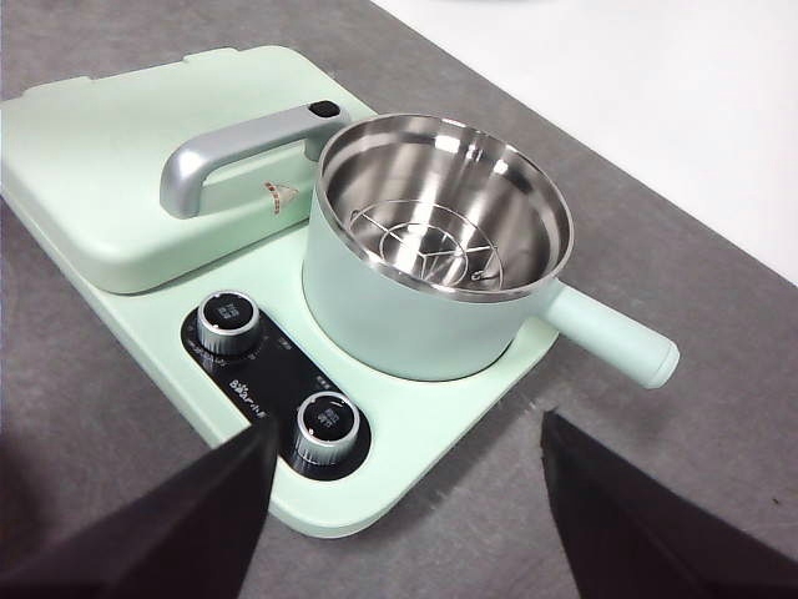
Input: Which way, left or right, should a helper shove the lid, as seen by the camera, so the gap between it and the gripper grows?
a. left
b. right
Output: a
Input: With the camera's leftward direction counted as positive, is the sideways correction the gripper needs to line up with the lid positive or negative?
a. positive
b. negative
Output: a
